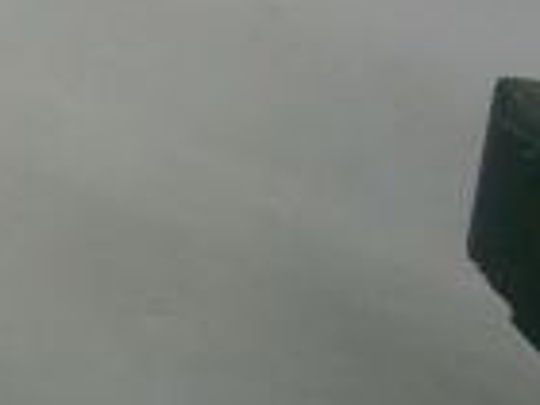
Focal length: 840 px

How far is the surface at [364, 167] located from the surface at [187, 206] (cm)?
About 2.9 centimetres
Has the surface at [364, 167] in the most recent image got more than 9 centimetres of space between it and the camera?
Yes
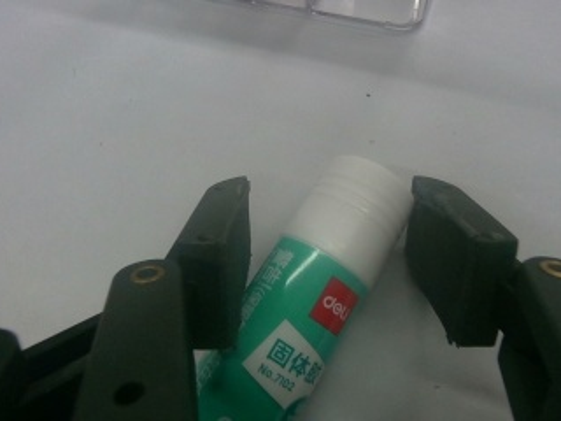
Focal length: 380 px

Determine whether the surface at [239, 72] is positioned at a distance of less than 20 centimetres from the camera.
Yes
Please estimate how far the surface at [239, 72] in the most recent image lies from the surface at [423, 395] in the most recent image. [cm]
About 11.9 centimetres
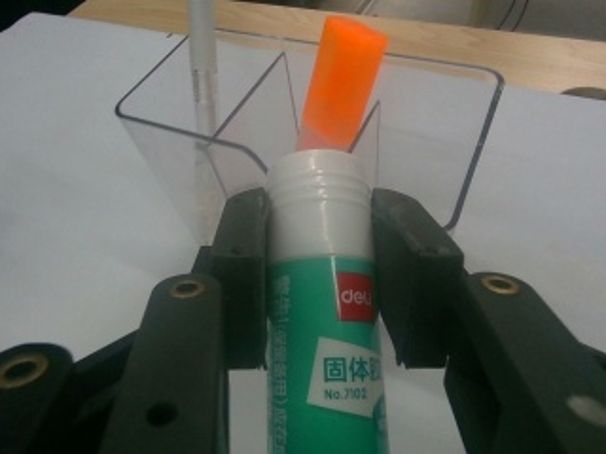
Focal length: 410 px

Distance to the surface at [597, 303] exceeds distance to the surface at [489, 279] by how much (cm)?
About 11.6 centimetres
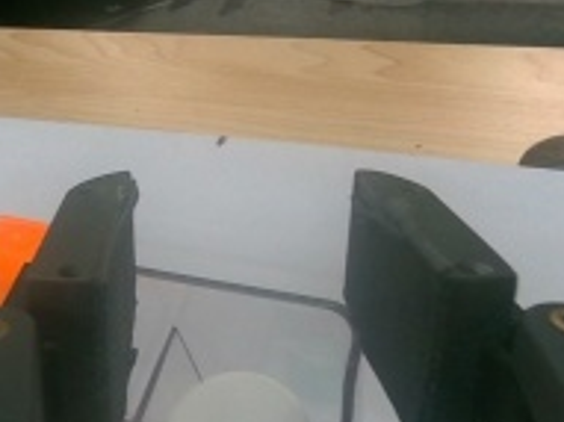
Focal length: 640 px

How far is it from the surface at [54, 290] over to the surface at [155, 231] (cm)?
About 19.8 centimetres
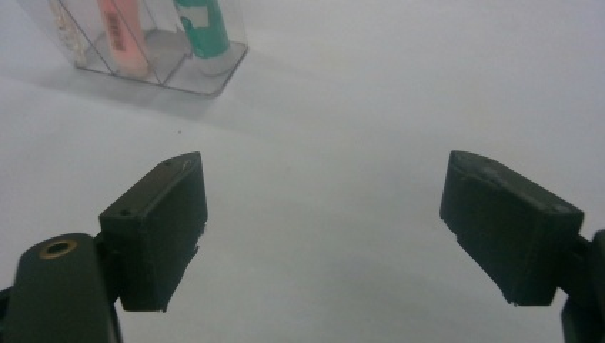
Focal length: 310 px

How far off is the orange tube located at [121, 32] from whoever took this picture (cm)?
About 18.4 centimetres
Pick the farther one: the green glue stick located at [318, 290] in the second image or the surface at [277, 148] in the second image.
The surface at [277, 148] in the second image
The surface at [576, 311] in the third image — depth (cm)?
About 19.2 centimetres
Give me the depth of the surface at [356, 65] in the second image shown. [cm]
About 13.5 centimetres
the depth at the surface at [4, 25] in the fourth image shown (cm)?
About 136.1 centimetres
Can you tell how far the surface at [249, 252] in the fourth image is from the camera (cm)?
About 25.7 centimetres
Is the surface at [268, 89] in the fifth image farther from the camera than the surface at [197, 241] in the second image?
Yes
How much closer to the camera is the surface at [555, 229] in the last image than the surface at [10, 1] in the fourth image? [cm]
124.9 centimetres
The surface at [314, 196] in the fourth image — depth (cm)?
About 27.1 centimetres
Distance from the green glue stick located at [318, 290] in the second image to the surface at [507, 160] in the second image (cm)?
About 7.6 centimetres
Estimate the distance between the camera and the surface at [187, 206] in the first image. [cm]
About 13.4 centimetres
